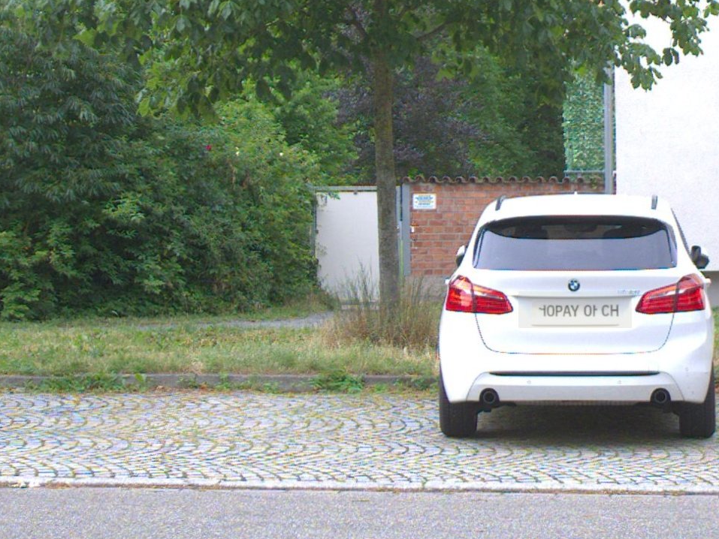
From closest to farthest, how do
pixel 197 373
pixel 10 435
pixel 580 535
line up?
pixel 580 535, pixel 10 435, pixel 197 373

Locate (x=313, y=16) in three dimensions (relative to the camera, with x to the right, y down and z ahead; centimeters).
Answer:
(-36, -199, 2028)

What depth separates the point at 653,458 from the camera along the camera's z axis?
1563 cm

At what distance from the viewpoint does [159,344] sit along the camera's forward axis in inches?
958

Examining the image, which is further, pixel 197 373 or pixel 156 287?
pixel 156 287

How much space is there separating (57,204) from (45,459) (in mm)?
13671

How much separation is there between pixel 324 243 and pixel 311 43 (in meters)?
10.7

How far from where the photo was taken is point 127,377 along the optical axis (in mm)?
20319

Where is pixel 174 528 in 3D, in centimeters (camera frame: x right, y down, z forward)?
(-82, 115, 1147)

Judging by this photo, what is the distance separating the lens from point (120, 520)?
11.9m

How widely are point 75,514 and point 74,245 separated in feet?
53.9

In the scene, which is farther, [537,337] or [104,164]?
[104,164]

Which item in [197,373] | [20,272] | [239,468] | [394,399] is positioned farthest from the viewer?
[20,272]

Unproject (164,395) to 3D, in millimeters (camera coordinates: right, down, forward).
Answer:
(-1488, 959, 19637)

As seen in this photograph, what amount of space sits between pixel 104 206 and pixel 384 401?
1064 centimetres

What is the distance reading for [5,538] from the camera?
11.0m

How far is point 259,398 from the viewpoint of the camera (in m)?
19.5

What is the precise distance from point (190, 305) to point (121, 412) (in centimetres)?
1143

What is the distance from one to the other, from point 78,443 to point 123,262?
13.1 metres

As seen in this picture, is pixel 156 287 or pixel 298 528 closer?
pixel 298 528

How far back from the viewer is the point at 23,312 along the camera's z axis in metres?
28.9

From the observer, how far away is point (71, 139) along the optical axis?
28.9m

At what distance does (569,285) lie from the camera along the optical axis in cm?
1612
